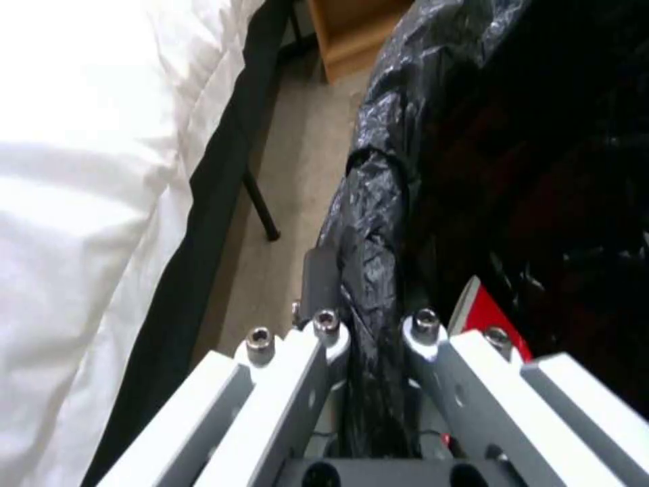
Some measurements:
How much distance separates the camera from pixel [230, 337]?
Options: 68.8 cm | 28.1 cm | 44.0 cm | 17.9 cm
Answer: 68.8 cm
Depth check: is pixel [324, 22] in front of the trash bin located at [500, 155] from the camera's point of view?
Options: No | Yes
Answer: No
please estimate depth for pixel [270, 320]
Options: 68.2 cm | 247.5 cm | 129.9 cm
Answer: 68.2 cm
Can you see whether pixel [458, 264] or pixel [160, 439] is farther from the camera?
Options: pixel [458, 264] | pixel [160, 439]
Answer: pixel [458, 264]
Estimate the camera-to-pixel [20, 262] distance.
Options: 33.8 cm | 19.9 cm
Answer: 19.9 cm
